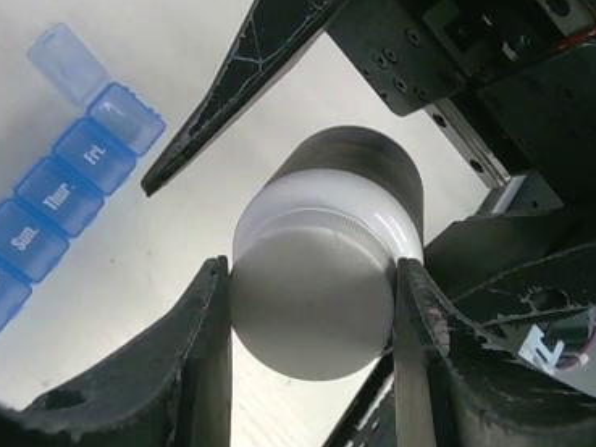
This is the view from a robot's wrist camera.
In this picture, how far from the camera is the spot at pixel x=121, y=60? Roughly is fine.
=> Around 0.37 metres.
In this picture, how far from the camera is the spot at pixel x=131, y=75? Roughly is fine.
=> Around 0.37 metres.
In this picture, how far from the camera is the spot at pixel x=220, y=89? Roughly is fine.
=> Around 0.16 metres.
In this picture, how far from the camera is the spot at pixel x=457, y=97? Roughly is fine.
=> Around 0.19 metres.
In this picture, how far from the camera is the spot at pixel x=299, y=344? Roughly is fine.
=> Around 0.14 metres.
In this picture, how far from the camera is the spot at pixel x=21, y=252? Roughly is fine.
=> Around 0.31 metres.
